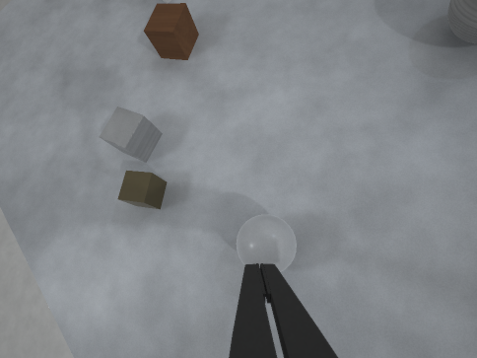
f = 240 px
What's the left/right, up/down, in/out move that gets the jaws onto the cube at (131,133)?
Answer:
Left 97 mm / up 63 mm / forward 99 mm
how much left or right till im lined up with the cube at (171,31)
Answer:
Left 67 mm
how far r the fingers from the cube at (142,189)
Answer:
~114 mm
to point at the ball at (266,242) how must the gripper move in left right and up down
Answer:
Right 6 mm / up 7 mm
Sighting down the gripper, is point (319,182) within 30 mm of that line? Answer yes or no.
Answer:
No
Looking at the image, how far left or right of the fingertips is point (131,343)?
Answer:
Left 91 mm
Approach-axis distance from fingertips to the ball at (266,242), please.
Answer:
~15 mm
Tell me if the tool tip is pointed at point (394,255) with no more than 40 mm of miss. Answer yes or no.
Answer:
No
